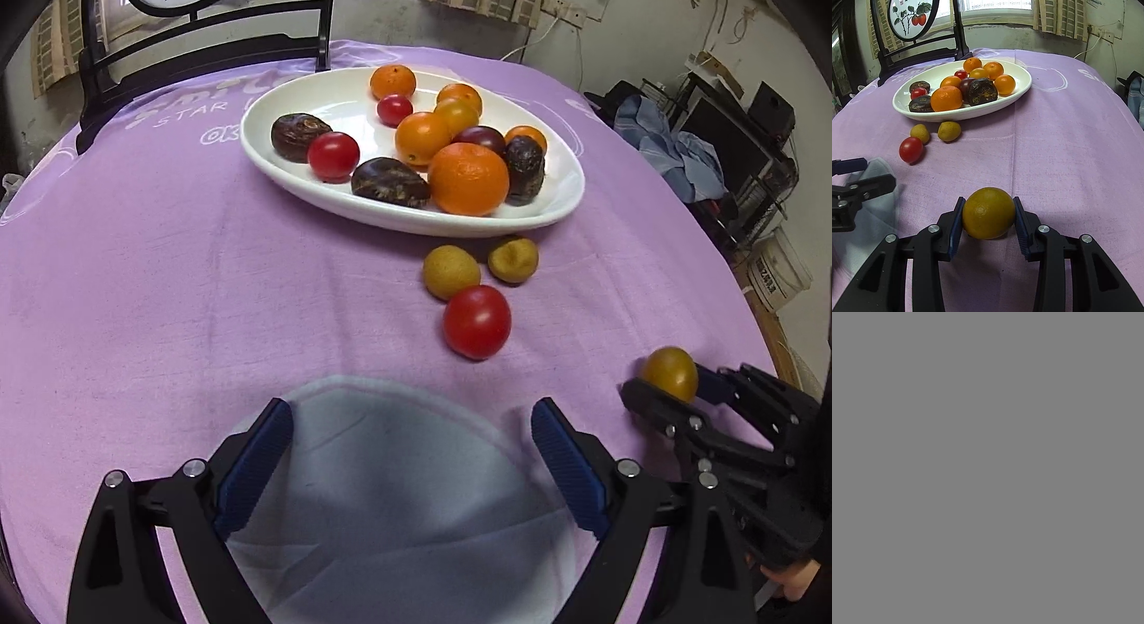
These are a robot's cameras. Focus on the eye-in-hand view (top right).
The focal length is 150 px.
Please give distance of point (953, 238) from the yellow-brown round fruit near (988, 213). 2.8 centimeters
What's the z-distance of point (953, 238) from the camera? 7.3 centimeters
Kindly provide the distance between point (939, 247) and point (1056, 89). 29.4 centimeters
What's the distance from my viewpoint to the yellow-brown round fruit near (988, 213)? 8.9 centimeters
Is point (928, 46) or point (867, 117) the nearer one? Point (867, 117)
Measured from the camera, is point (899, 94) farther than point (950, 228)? Yes
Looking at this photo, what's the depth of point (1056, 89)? 24.0 centimeters
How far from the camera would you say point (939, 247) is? 6.4 centimeters
